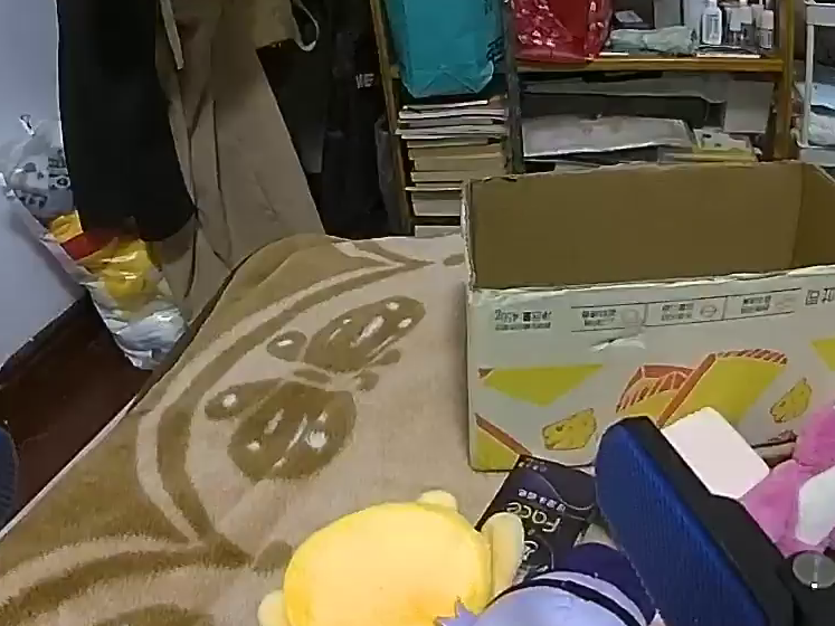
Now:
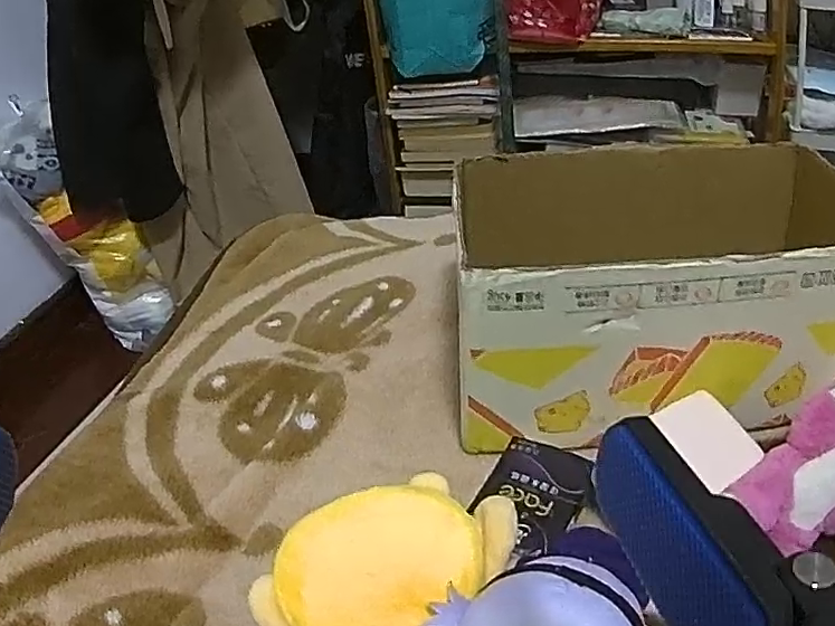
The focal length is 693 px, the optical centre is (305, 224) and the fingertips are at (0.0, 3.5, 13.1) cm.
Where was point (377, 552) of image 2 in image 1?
[386, 567]
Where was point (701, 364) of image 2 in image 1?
[707, 381]
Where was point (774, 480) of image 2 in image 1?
[779, 494]
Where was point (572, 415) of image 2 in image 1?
[580, 432]
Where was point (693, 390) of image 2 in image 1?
[699, 407]
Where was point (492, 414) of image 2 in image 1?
[500, 432]
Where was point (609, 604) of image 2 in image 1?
[614, 618]
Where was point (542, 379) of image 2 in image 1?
[549, 397]
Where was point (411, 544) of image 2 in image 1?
[419, 560]
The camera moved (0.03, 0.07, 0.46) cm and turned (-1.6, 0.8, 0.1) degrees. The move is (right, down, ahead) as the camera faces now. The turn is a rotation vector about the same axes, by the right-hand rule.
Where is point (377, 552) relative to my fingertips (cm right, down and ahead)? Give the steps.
Match in image 1: (386, 567)
Lens distortion: too large to triangulate
Estimated depth ≈ 25.2 cm
Right of the camera ≈ 2.9 cm
Down from the camera ≈ 13.1 cm
From the fingertips = (right, down, depth) - fingertips = (2.9, 13.1, 25.2) - (0.0, 3.5, 13.1) = (2.9, 9.6, 12.1) cm
If I closed now, would that point be between the fingertips? no
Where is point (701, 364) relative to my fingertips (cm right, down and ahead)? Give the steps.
Match in image 1: (707, 381)
Lens distortion: too large to triangulate
Estimated depth ≈ 29.7 cm
Right of the camera ≈ 19.6 cm
Down from the camera ≈ 7.0 cm
From the fingertips = (right, down, depth) - fingertips = (19.6, 7.0, 29.7) - (0.0, 3.5, 13.1) = (19.6, 3.5, 16.6) cm
If I closed now, would that point be between the fingertips? no
